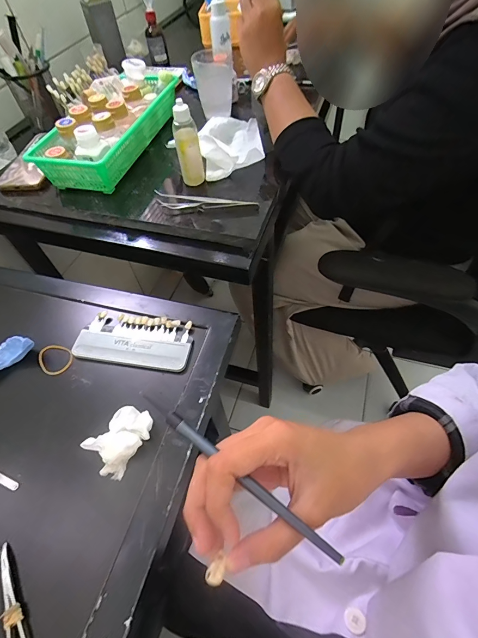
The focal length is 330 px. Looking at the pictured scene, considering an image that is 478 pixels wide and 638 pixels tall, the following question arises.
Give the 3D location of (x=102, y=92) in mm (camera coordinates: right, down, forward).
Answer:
(-221, -365, 537)

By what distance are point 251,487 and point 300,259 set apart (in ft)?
1.881

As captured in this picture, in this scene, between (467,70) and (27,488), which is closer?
(467,70)

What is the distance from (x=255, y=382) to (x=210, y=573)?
77.8 cm

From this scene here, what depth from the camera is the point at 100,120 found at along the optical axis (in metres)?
0.474

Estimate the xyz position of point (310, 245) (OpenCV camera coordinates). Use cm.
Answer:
(15.4, -15.6, 70.3)

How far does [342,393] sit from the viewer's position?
105.1 cm

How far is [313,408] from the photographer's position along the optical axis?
1.078 m

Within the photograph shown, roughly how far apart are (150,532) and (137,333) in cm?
22.0

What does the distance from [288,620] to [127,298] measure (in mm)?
421

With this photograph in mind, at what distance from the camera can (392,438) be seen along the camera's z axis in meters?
0.255

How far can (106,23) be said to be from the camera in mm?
734

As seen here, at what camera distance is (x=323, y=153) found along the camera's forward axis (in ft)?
1.466

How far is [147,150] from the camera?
0.573m

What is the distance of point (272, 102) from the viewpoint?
501mm

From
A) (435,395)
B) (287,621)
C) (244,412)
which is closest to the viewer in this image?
(435,395)

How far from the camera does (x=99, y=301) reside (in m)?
0.464

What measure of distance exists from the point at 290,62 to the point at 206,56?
0.972 ft

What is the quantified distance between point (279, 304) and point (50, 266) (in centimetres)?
56.3

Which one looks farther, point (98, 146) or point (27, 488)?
point (27, 488)

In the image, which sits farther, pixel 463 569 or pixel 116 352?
pixel 116 352

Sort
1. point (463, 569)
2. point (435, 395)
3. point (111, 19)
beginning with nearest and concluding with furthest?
point (463, 569) → point (435, 395) → point (111, 19)

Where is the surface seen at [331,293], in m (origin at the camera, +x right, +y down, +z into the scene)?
(0.200, -0.055, 0.709)
